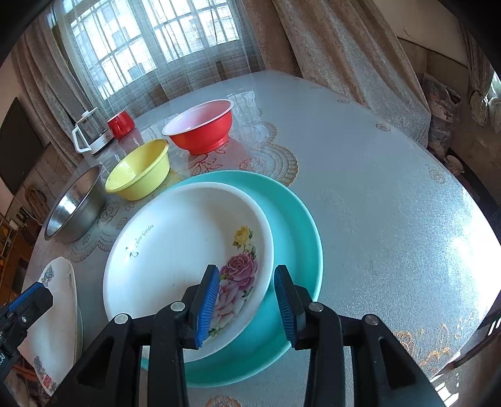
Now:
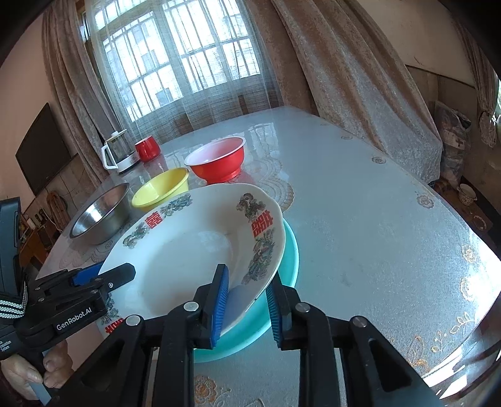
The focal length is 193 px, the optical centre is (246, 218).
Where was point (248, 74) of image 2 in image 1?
[226, 40]
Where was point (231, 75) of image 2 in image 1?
[208, 41]
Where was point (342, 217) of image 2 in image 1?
[357, 190]
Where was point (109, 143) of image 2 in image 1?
[80, 125]
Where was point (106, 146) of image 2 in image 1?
[77, 128]
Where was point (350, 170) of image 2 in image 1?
[355, 137]
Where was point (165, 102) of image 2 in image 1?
[137, 76]
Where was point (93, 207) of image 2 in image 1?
[66, 198]
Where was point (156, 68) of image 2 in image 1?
[128, 43]
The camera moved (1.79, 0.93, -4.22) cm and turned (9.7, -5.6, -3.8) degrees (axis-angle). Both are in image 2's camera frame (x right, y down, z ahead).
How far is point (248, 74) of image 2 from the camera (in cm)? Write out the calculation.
In image 1: (226, 40)
Lens distortion: too large to triangulate
Estimated depth ≈ 89.2 cm
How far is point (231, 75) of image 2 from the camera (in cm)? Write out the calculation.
In image 1: (208, 41)
Lens distortion: too large to triangulate
Estimated depth ≈ 89.4 cm
